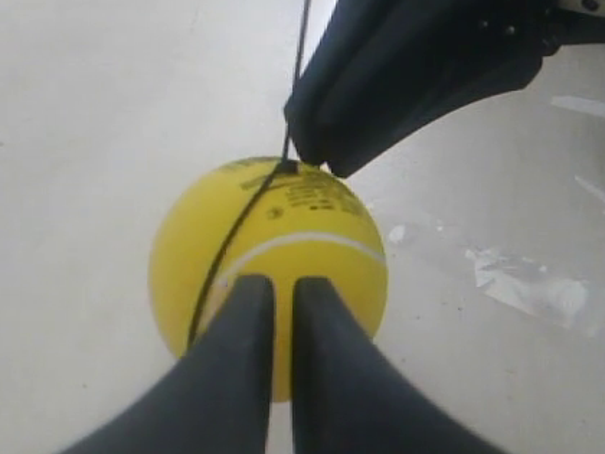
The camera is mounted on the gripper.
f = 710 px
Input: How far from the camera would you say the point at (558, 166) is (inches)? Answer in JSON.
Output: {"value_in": 15.8}
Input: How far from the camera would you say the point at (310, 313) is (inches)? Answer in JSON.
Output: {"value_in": 4.0}
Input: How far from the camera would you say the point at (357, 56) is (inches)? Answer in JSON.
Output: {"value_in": 6.4}
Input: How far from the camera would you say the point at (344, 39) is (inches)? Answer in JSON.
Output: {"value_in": 6.3}
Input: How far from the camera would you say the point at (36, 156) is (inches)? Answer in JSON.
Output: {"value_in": 13.7}
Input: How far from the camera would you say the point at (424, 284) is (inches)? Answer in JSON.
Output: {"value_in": 12.3}
